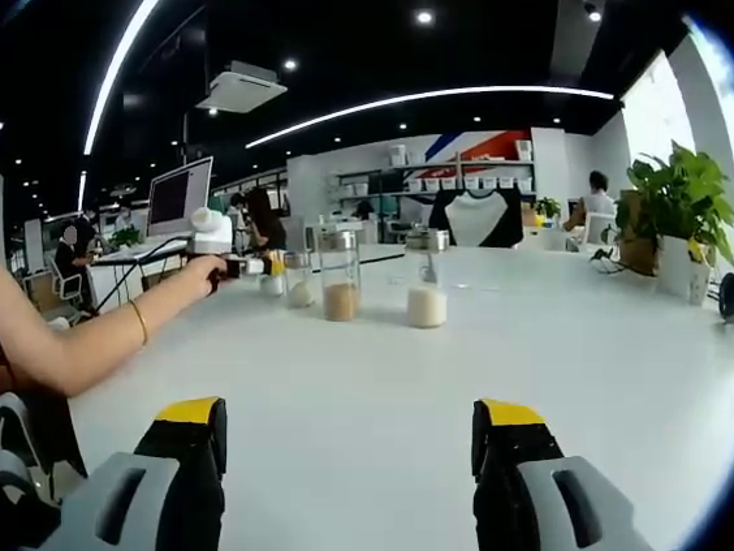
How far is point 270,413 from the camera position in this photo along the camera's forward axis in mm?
191

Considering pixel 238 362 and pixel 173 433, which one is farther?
pixel 238 362

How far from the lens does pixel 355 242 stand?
1.215 feet

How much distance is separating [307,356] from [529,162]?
497.2cm

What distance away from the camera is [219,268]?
0.39 meters

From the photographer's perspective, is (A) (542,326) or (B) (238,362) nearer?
(B) (238,362)

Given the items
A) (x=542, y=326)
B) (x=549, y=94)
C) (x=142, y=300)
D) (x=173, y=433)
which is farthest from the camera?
(x=549, y=94)

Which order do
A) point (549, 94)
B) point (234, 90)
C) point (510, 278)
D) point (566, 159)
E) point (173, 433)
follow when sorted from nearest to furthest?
point (173, 433) < point (510, 278) < point (234, 90) < point (549, 94) < point (566, 159)

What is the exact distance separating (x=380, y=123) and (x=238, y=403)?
18.842ft

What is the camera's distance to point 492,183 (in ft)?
14.07

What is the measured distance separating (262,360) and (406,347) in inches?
6.37

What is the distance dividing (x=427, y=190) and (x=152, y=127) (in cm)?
491.1

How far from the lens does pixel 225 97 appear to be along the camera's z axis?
8.030 feet

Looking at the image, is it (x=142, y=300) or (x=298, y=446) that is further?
(x=142, y=300)

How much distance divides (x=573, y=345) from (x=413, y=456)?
0.24m

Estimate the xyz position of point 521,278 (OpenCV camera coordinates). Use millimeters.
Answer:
(352, 5, 557)

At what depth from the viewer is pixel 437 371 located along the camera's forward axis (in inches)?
9.66

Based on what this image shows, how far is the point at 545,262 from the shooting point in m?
0.71

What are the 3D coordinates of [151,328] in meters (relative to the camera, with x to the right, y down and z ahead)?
(-0.267, 0.066, 0.261)

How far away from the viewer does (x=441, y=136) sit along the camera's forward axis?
476.9 centimetres

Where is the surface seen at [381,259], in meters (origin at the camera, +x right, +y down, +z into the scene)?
(0.046, -0.048, 0.836)

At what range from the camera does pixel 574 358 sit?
0.739 ft

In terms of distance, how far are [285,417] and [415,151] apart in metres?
5.61
